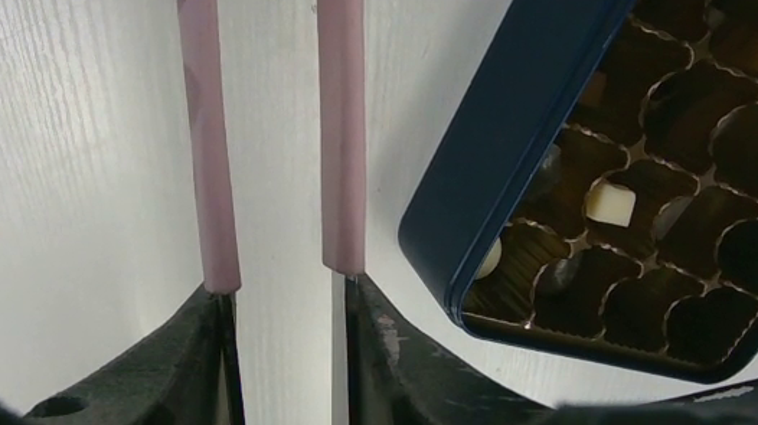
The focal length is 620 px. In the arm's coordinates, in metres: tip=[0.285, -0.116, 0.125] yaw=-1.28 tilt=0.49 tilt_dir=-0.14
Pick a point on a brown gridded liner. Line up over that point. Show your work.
Brown gridded liner: pixel (744, 154)
Spot straight below the gripper: (228, 125)
Gap right in the picture ≈ 0.219 m
Gap up in the picture ≈ -0.018 m
Picture right, in the arm's axes = (cos(yaw), sin(yaw)) = (cos(-1.28), sin(-1.28)) = (0.287, -0.958)
Picture up, in the arm's axes = (-sin(yaw), cos(yaw)) = (0.958, 0.287)
Move = gap right × picture right + gap up × picture up = 0.219 × (0.287, -0.958) + (-0.018) × (0.958, 0.287) = (0.046, -0.215) m
New position = tip + move = (0.285, -0.116) + (0.046, -0.215) = (0.331, -0.331) m
Distance to move = √(0.046² + (-0.215)²) = 0.220 m
Lined up to begin with (within 0.02 m)? 0.220 ≥ 0.02, so no
